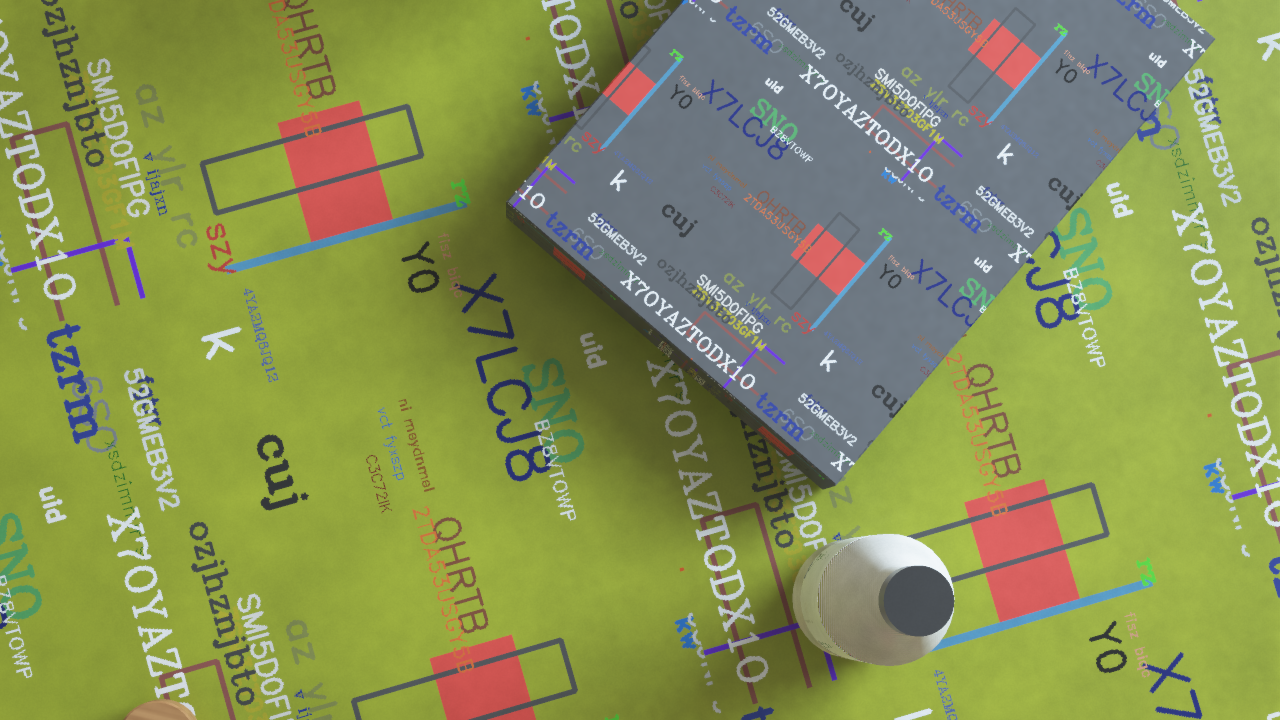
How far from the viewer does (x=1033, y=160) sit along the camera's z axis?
1381mm

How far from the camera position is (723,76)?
137.7cm

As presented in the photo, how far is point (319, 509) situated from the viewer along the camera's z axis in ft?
4.621

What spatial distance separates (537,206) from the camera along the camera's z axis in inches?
53.84

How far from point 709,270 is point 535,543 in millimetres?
166

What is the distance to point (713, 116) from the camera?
1375 millimetres

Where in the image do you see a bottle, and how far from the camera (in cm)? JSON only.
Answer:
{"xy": [874, 599], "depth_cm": 121.7}

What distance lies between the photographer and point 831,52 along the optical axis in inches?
54.35

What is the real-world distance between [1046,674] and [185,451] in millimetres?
447

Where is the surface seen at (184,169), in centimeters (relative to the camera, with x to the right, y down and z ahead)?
(-23.0, -9.6, 141.9)

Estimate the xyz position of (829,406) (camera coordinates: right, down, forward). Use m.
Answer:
(0.092, 0.023, 1.367)

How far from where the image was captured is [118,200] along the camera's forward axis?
1.416m

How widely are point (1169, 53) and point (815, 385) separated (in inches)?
9.50

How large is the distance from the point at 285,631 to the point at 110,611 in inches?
3.44

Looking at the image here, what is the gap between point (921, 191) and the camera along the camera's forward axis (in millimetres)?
1377
